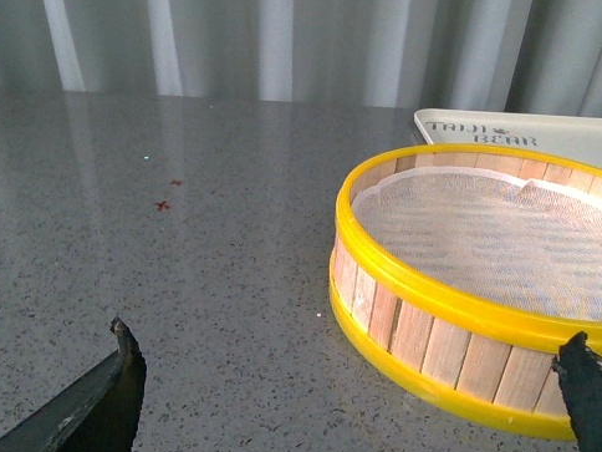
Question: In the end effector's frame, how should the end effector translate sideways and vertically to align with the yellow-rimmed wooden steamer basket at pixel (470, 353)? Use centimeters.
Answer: 6.7 centimeters right, then 8.0 centimeters down.

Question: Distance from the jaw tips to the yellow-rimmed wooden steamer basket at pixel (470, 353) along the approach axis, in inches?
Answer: Approx. 3.7 inches.

